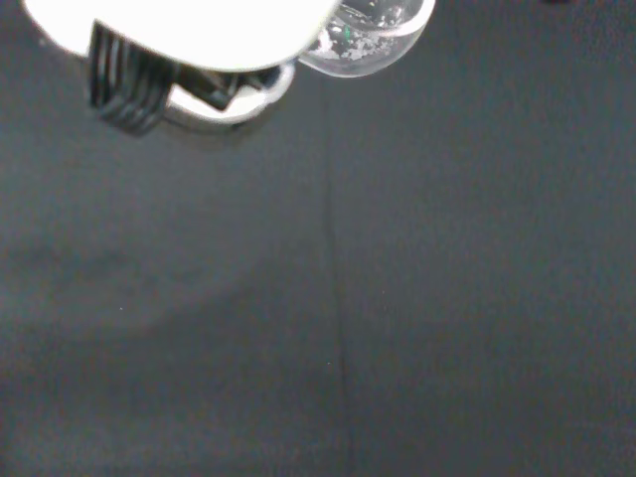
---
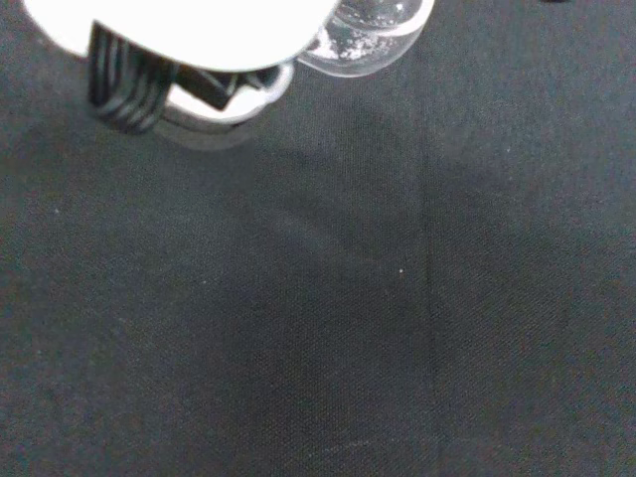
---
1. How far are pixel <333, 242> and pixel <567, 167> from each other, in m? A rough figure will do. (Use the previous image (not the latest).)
0.19m
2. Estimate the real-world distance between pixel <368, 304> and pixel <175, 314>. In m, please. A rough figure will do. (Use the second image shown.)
0.05m
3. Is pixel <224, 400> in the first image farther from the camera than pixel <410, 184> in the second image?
yes
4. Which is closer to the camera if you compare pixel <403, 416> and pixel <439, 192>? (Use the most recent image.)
pixel <403, 416>
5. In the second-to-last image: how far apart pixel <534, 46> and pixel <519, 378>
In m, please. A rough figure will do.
0.29m
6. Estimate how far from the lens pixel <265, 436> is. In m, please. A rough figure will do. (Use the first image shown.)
0.32m
